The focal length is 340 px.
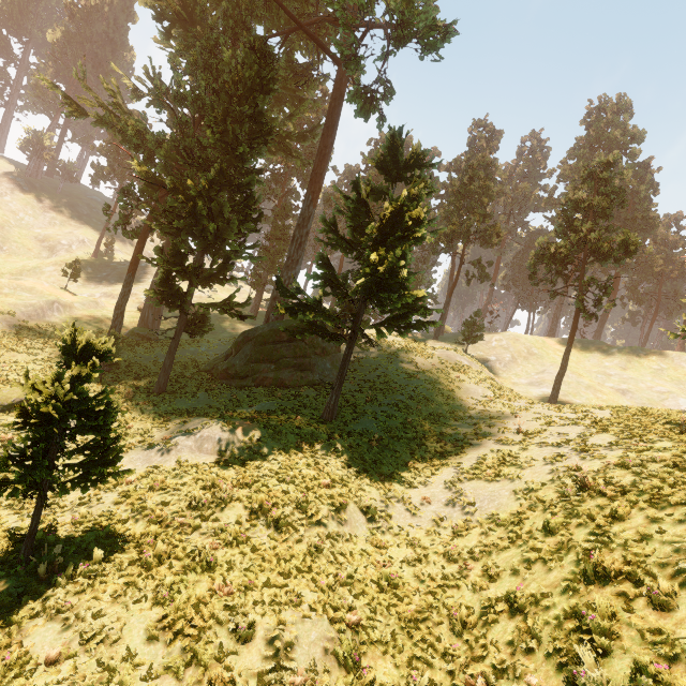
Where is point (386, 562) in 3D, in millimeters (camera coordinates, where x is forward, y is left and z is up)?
(11094, -1404, -7090)

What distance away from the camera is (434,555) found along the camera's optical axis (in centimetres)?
1119

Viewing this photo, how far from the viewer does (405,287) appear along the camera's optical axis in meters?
16.0

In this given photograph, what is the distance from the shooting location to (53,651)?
6.47 meters

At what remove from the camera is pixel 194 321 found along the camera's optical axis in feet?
85.0

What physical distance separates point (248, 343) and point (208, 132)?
46.3ft

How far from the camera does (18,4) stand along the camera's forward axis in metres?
76.6

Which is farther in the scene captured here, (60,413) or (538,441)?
(538,441)

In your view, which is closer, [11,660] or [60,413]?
[11,660]

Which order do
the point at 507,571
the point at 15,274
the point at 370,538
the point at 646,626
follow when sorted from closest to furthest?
the point at 646,626 → the point at 507,571 → the point at 370,538 → the point at 15,274

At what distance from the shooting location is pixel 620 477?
34.1ft

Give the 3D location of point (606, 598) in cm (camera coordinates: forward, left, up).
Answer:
(659, -506, -491)

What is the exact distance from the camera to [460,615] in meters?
8.60

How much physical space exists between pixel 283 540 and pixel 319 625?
2.98m

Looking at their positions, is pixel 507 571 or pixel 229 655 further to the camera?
pixel 507 571

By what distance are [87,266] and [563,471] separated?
63788 mm

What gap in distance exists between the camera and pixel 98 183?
2095 inches

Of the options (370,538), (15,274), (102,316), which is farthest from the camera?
(15,274)

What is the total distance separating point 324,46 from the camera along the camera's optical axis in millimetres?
25578

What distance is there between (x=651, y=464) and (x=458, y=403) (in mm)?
14418

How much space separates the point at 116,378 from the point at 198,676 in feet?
77.2

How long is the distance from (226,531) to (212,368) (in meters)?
19.8

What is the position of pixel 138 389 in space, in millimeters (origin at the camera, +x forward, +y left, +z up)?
(23578, 14036, -3205)
